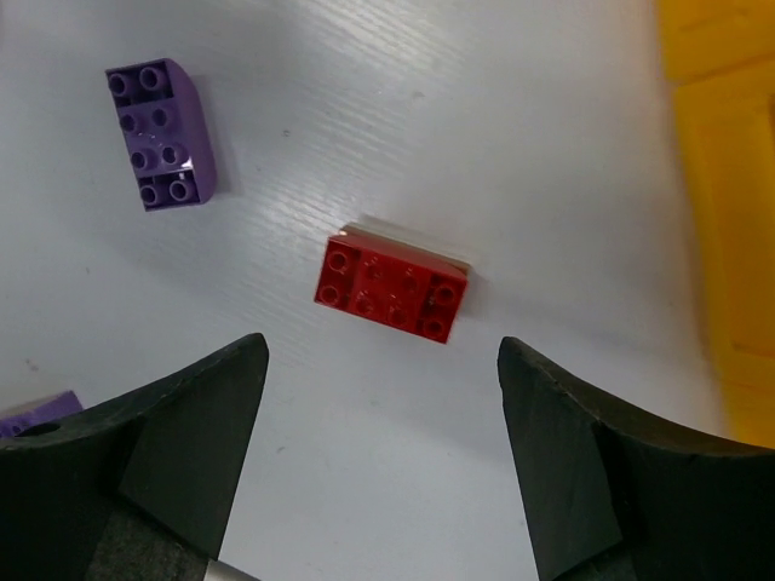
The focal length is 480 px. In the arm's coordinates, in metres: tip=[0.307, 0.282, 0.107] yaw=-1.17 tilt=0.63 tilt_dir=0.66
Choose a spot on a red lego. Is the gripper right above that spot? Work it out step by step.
Red lego: pixel (391, 288)
Going straight down, the gripper lands at: (412, 294)
Offset right in the image ~ -0.009 m
Offset up in the image ~ 0.003 m
Image right, in the arm's axes = (cos(yaw), sin(yaw)) = (cos(-1.17), sin(-1.17)) = (0.390, -0.921)
Image up, in the arm's axes = (-sin(yaw), cos(yaw)) = (0.921, 0.390)
Move = offset right * image right + offset up * image up = -0.009 * (0.390, -0.921) + 0.003 * (0.921, 0.390) = (-0.001, 0.009) m
Target = tip + move = (0.307, 0.282) + (-0.001, 0.009) = (0.306, 0.291) m
Length of the move = sqrt((-0.001)**2 + 0.009**2) = 0.009 m
Lined up (within 0.02 m)? 0.009 < 0.02, so yes
